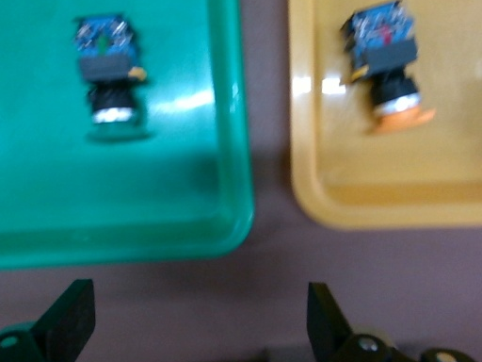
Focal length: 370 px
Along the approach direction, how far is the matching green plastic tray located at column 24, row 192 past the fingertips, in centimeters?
Still 10.4 centimeters.
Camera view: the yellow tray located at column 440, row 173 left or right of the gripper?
right
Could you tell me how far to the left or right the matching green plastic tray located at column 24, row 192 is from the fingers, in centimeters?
Best guess: 13.7 centimeters left.
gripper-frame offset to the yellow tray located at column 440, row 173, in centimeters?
Go 16.3 centimeters right, 3.8 centimeters up and 9.9 centimeters forward.
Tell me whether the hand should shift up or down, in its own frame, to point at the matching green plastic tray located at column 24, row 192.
Go up.
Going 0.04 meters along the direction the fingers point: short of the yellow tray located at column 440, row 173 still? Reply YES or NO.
YES.
